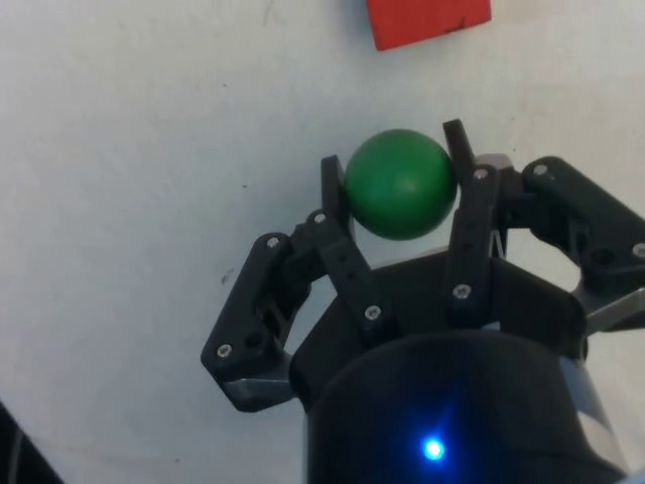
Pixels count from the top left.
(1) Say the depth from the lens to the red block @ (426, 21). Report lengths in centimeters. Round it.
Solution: About 26 cm.
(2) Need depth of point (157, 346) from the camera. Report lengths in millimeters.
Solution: About 453 mm.
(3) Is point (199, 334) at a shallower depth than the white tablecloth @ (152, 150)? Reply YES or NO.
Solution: NO.
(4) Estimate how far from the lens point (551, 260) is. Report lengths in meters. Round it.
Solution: About 0.38 m.
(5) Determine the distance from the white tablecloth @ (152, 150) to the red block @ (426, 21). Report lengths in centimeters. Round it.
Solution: About 18 cm.
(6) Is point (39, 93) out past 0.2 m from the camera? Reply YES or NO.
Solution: YES.
